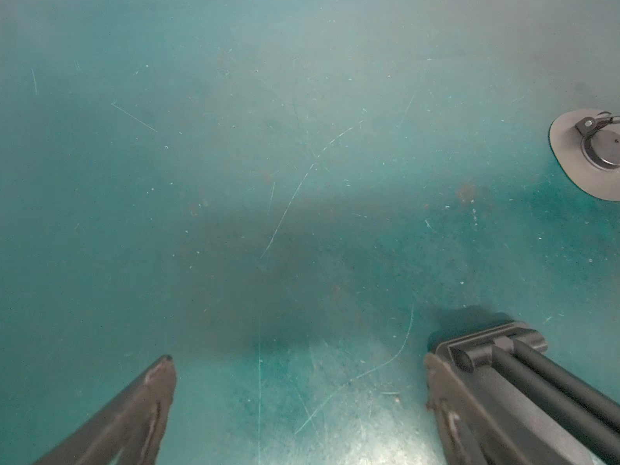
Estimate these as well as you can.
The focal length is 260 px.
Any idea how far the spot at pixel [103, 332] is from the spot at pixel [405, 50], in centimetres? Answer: The distance is about 33.7 centimetres.
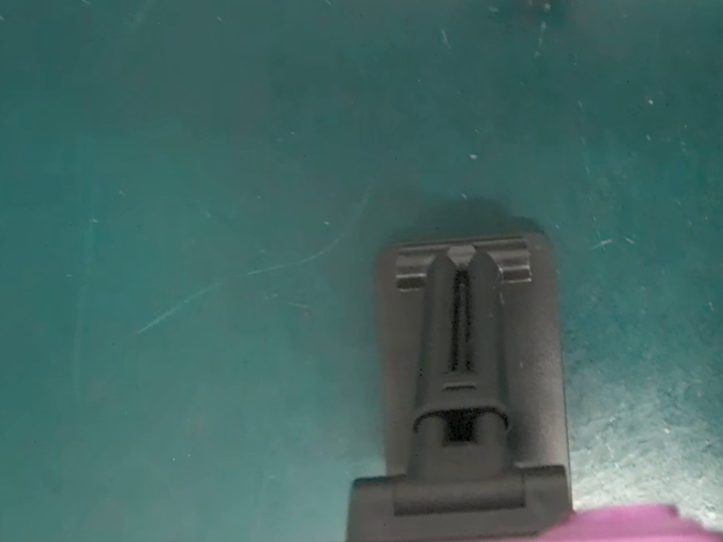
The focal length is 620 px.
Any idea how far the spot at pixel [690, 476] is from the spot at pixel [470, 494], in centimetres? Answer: The distance is about 14.2 centimetres.
